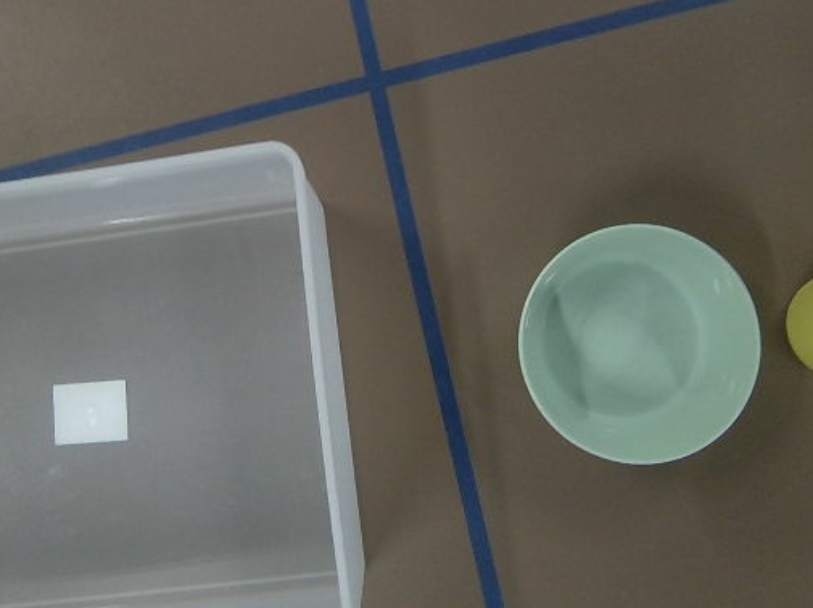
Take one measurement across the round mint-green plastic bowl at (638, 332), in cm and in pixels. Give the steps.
True span ≈ 12.1 cm
Opposite edges: (555, 428), (724, 259)
Span in pixels = sqrt((724 - 555)^2 + (428 - 259)^2) = 239 px
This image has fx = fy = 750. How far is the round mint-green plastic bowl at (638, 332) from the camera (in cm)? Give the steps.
Distance = focal length * true span / span in pixels = 750 * 12.1 / 239 = 38.0 cm
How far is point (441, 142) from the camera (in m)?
0.435
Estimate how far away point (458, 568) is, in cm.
41.5
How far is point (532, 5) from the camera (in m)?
0.436
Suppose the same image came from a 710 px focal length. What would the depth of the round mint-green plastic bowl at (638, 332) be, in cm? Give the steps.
Distance = focal length * true span / span in pixels = 710 * 12.1 / 239 = 35.9 cm
